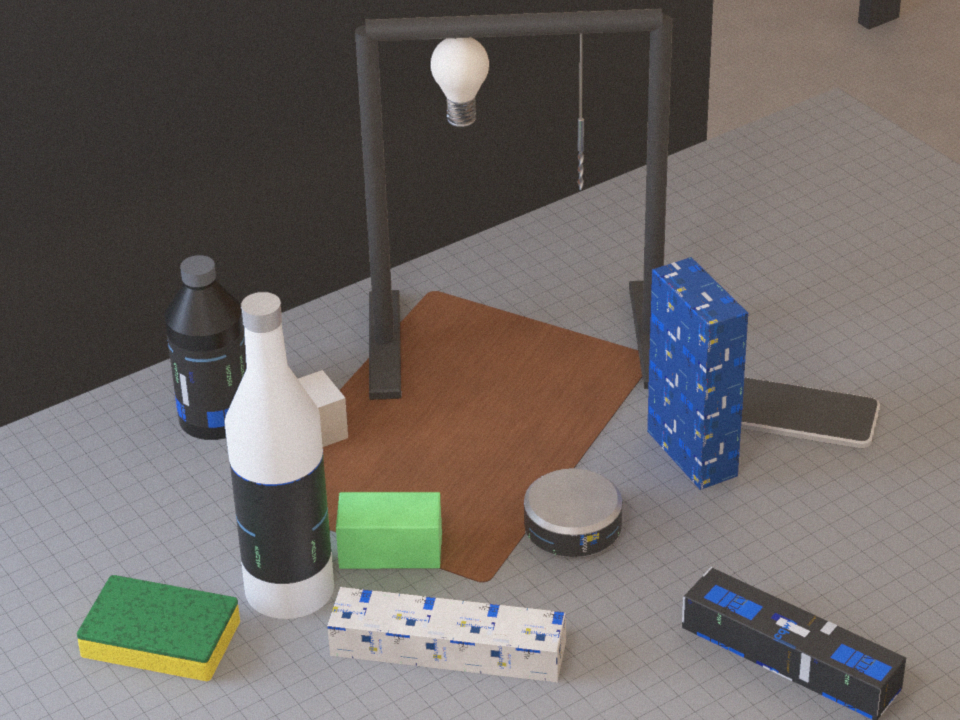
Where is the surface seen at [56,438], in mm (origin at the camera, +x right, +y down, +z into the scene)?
(-391, 72, 2098)

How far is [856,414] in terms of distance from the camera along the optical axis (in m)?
2.087

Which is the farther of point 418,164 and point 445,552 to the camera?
point 418,164

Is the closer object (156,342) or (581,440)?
(581,440)

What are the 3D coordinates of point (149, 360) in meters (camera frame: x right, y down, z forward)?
(-0.363, 0.001, 2.495)

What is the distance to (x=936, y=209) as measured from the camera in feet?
7.741

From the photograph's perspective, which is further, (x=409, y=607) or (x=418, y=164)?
(x=418, y=164)

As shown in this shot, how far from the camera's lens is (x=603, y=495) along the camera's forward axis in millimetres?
1964

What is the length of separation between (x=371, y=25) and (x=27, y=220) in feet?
1.704

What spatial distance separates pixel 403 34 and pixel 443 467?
389mm

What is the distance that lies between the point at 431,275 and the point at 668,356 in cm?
37.0

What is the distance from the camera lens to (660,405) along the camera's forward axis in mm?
2042

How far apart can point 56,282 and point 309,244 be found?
0.310 m

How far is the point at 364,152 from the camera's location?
2.046 m

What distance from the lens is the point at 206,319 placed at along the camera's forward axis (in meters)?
2.016

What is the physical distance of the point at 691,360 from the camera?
195.7 centimetres

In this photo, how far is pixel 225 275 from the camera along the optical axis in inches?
98.25
